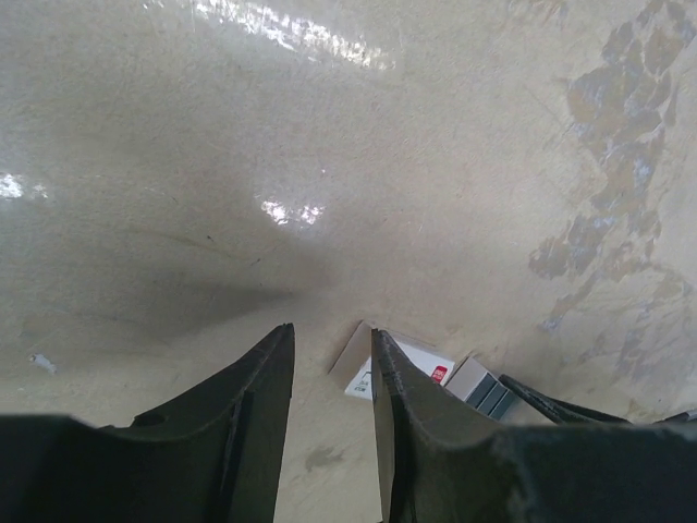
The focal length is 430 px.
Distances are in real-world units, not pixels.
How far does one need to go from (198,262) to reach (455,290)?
0.404 ft

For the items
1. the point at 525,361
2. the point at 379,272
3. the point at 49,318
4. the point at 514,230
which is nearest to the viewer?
the point at 49,318

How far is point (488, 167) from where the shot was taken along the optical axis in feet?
0.61

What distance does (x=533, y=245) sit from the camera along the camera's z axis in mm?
224

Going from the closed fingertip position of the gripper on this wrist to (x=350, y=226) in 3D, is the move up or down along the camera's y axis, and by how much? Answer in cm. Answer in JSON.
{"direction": "up", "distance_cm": 3.9}

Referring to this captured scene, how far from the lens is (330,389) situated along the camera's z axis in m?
0.20

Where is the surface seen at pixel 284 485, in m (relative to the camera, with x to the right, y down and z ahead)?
(-0.035, 0.110, 0.210)

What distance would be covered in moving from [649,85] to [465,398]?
0.19 m

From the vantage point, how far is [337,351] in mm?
189

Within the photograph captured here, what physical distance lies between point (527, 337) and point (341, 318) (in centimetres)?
13.7

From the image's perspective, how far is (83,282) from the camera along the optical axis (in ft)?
0.42

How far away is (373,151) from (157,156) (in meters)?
0.07

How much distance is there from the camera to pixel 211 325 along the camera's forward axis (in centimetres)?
15.4

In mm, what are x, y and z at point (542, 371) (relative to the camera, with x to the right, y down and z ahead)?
(127, 72, 286)

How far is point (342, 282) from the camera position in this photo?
0.572ft

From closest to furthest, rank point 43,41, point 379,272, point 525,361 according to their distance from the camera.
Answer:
point 43,41
point 379,272
point 525,361

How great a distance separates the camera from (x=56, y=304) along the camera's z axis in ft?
0.42

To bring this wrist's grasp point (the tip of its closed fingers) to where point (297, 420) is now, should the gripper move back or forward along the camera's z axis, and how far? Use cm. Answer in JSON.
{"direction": "forward", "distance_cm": 4.7}

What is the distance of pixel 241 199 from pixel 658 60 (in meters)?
0.22

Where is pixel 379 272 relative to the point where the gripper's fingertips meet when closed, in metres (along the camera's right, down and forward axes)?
(0.018, -0.021, 0.034)

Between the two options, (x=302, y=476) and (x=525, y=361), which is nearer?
(x=302, y=476)

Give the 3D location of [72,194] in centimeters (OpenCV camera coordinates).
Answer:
(-7.9, -2.0, 11.7)

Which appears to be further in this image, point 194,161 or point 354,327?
point 354,327

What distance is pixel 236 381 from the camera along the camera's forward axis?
9.2 cm

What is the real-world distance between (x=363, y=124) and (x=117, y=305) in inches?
4.02

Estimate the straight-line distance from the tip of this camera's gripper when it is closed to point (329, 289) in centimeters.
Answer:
2.9

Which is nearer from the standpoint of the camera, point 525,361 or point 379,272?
point 379,272
